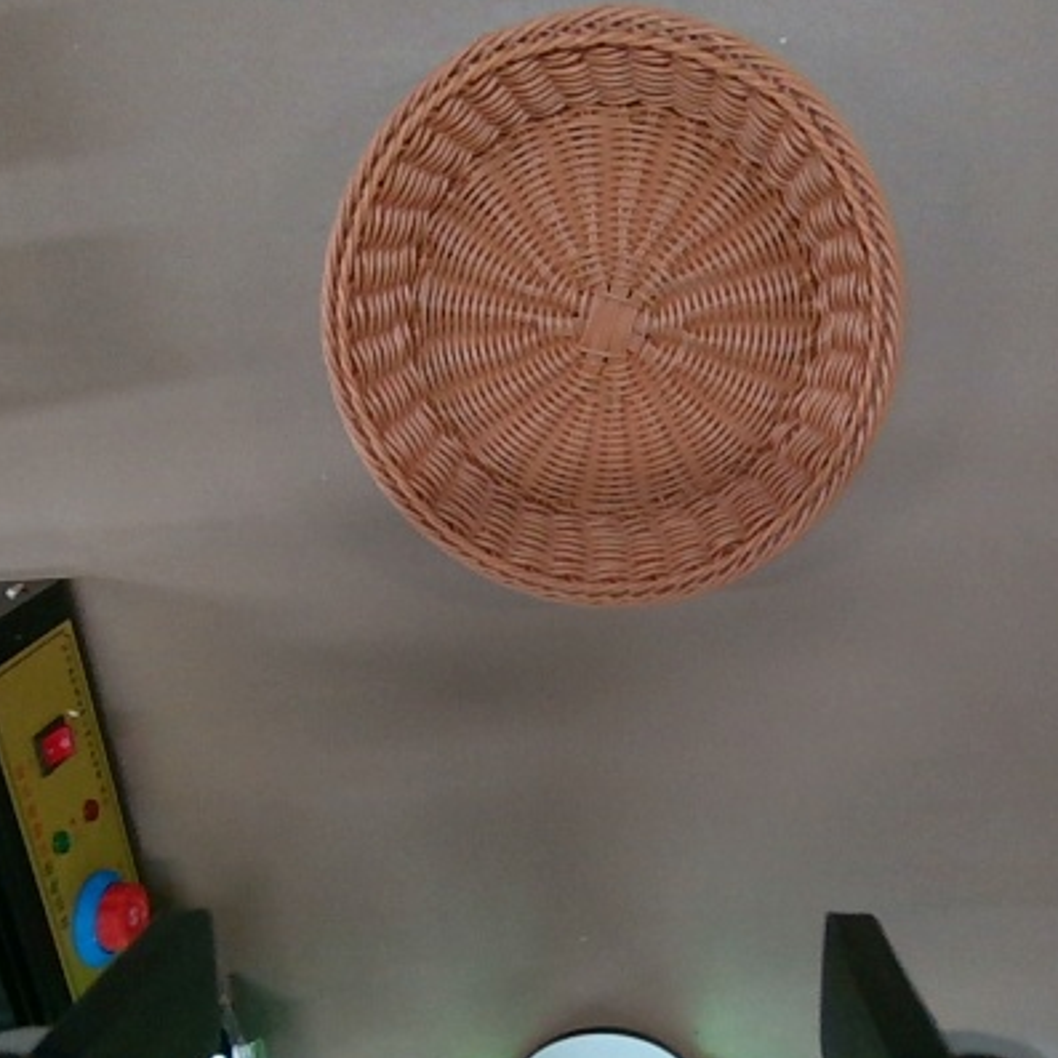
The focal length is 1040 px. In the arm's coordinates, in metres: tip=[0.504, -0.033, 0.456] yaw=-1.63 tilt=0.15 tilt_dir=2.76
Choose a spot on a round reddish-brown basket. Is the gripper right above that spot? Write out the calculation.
Round reddish-brown basket: pixel (616, 291)
Going straight down, the gripper lands at: (615, 450)
Offset right in the image ≈ 0.002 m
Offset up in the image ≈ 0.085 m
Image right, in the arm's axes = (cos(yaw), sin(yaw)) = (cos(-1.63), sin(-1.63)) = (-0.059, -0.998)
Image up, in the arm's axes = (-sin(yaw), cos(yaw)) = (0.998, -0.059)
Move = offset right × image right + offset up × image up = 0.002 × (-0.059, -0.998) + 0.085 × (0.998, -0.059) = (0.085, -0.007) m
New position = tip + move = (0.504, -0.033) + (0.085, -0.007) = (0.589, -0.040) m
Distance to move = √(0.085² + (-0.007)²) = 0.085 m
Lined up (within 0.02 m)? 0.085 ≥ 0.02, so no
